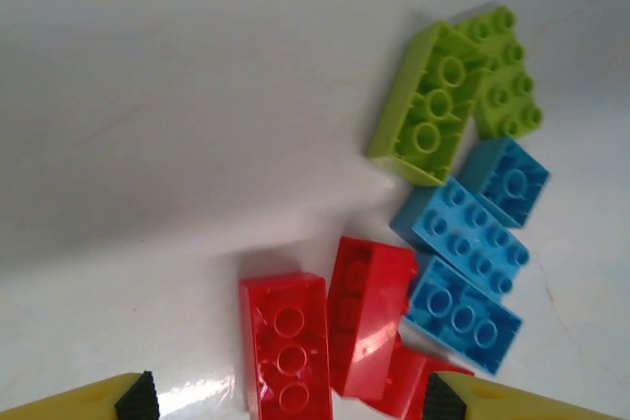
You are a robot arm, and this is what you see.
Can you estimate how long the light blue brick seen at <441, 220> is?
64 millimeters
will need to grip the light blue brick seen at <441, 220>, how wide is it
30 millimeters
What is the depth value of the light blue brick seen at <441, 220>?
189 millimeters
